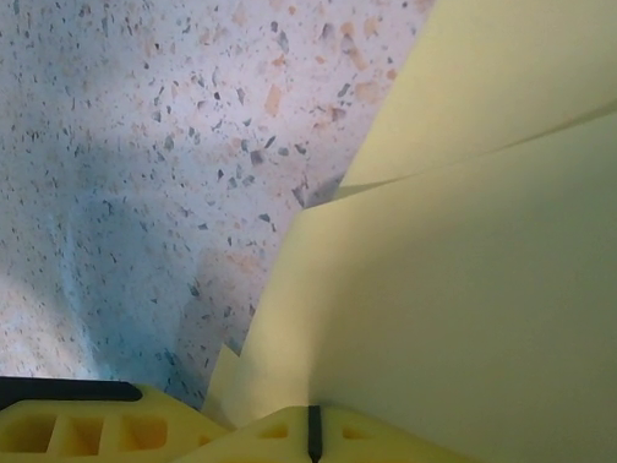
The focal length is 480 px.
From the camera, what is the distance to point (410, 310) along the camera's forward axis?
72 mm

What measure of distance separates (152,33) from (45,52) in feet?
0.187

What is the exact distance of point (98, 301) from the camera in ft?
0.504

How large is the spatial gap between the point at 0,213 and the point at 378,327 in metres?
0.190

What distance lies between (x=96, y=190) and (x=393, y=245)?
0.102 meters

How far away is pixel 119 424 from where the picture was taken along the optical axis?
4.04 inches

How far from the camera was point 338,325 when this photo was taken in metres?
0.082

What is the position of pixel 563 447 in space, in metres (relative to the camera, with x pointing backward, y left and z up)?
(-0.061, -0.033, -0.028)

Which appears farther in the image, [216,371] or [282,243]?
[216,371]

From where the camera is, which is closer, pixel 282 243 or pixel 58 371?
pixel 282 243

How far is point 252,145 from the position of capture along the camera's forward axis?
0.307ft

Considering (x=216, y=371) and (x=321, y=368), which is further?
(x=216, y=371)

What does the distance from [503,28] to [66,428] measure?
10.8cm

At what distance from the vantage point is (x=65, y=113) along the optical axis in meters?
0.143

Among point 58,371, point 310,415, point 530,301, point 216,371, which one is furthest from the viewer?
point 58,371

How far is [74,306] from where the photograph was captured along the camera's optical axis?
168 mm

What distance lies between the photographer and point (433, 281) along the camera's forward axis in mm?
68

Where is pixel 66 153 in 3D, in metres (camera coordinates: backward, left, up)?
(-0.148, 0.074, 0.024)

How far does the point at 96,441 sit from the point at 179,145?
0.069 metres

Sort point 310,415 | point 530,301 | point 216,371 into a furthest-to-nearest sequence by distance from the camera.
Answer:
point 216,371, point 310,415, point 530,301

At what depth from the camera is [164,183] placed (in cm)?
11.6

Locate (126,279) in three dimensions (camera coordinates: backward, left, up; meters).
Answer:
(-0.138, 0.053, -0.014)

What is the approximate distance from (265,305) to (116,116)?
6.7cm
